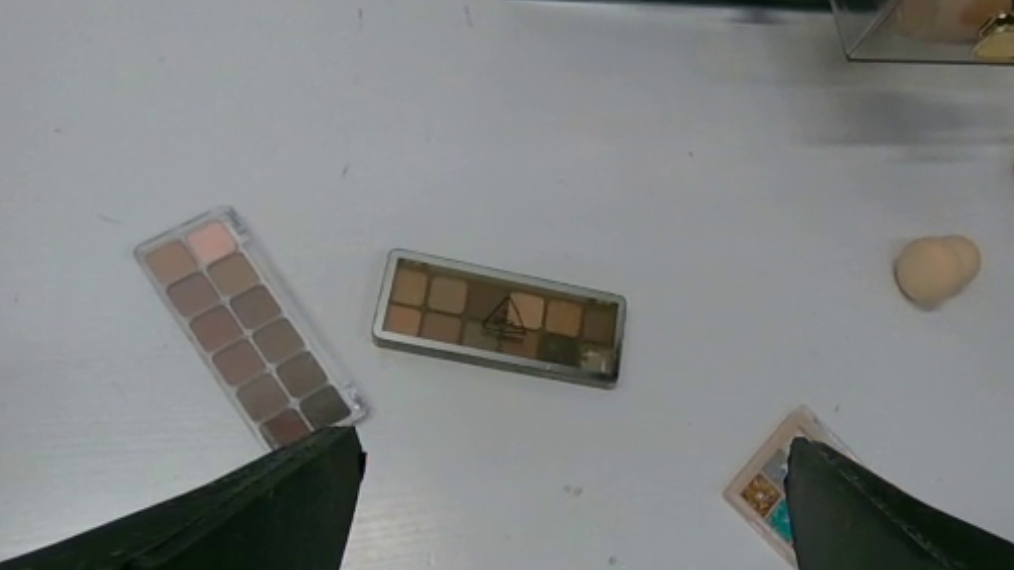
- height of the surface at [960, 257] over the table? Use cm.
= 3.2
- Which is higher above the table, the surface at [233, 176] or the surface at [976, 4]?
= surface at [976, 4]
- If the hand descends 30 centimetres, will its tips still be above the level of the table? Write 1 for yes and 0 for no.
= 0
